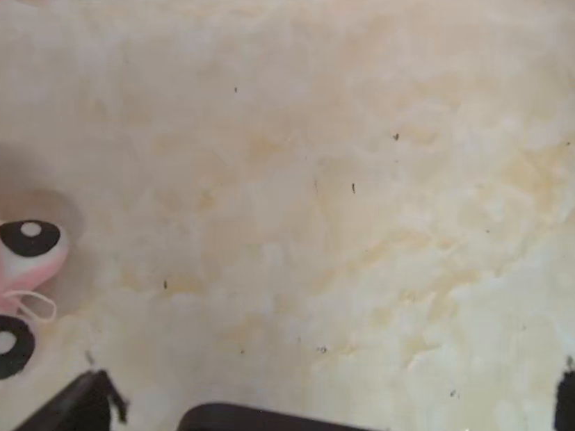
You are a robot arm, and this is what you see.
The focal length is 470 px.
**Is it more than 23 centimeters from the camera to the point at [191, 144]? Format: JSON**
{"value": true}

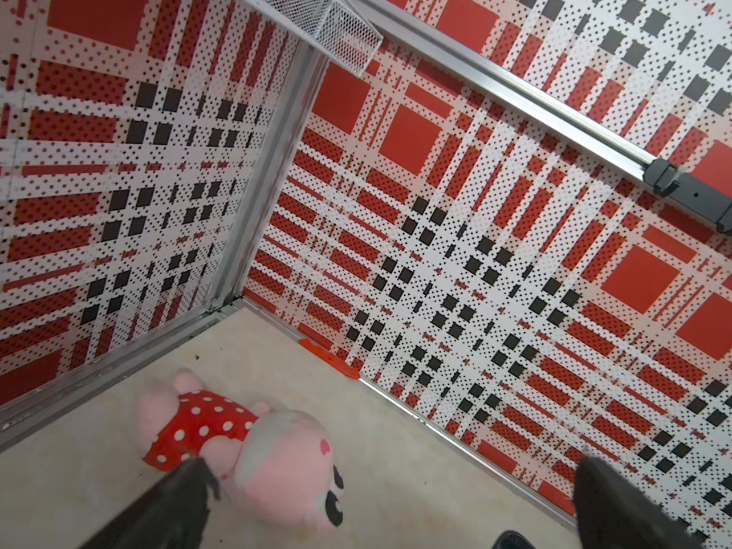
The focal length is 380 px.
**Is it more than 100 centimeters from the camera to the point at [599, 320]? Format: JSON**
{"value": false}

